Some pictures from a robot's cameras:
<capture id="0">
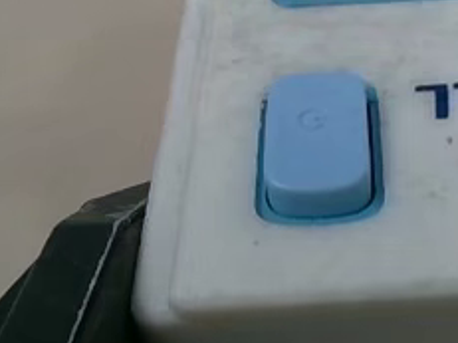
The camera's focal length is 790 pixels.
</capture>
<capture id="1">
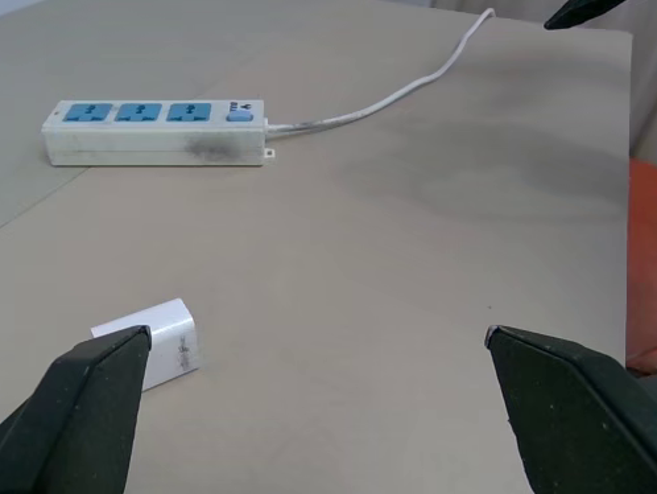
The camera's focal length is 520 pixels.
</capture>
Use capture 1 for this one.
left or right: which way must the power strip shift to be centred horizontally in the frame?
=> Right
